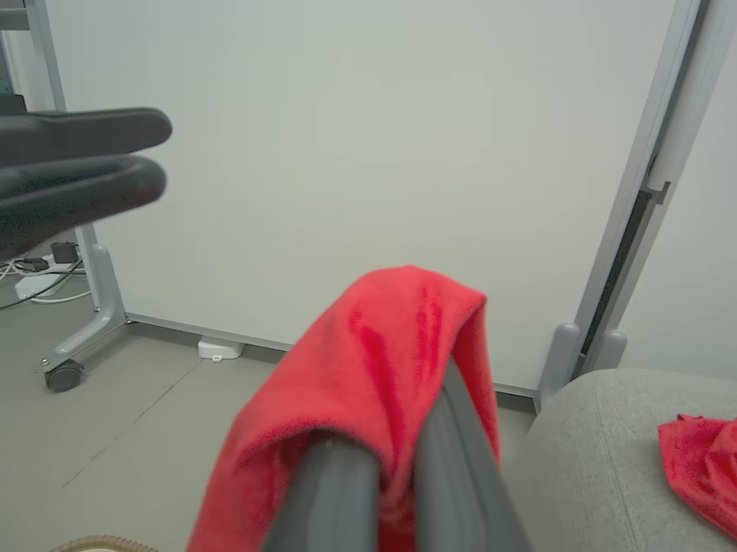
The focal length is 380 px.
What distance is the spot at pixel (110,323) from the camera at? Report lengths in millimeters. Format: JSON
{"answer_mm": 872}
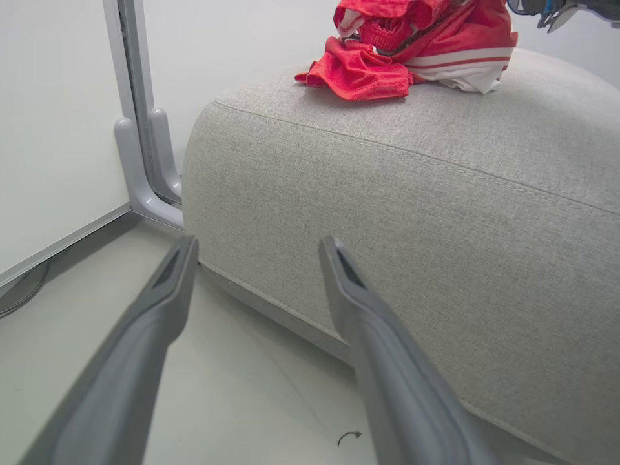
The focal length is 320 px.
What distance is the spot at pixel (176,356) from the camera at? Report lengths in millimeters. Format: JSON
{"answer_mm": 443}
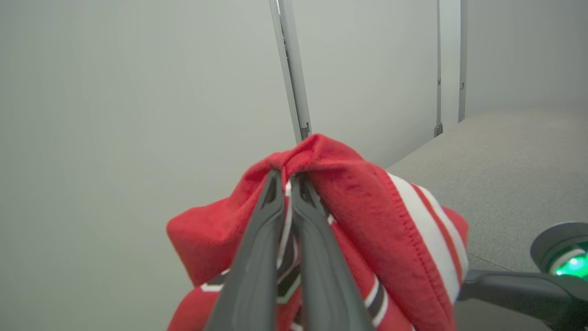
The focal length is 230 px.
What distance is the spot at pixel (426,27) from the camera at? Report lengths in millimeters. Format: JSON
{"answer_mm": 1138}
